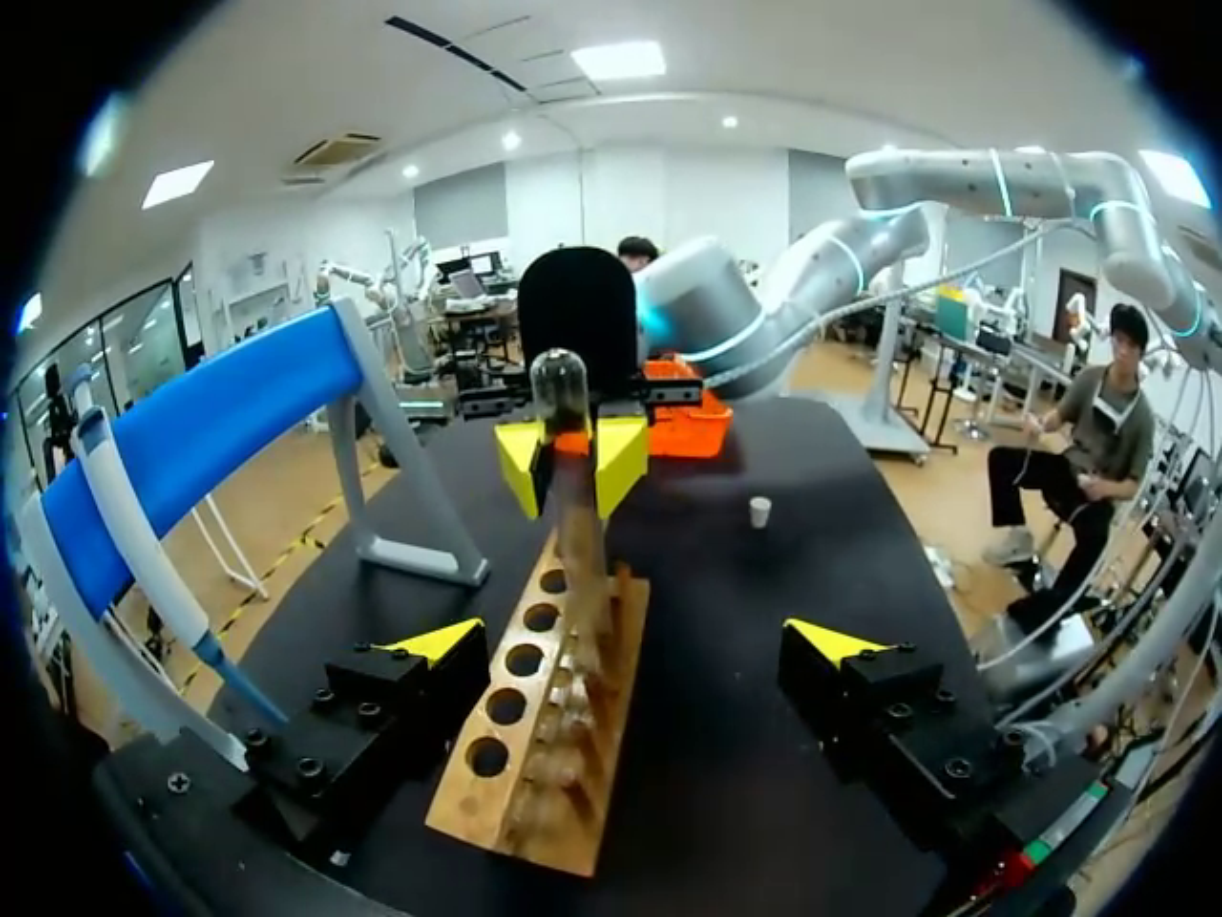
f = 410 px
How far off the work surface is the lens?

10.6 in

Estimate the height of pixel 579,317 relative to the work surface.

9.1 in

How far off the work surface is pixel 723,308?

8.6 in

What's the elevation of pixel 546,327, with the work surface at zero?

9.0 in

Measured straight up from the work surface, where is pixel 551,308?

9.4 in

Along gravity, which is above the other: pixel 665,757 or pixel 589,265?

pixel 589,265

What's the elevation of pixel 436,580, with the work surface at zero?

0.0 in

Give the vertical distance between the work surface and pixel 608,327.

8.9 in

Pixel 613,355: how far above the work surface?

8.2 in

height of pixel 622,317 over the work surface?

9.1 in

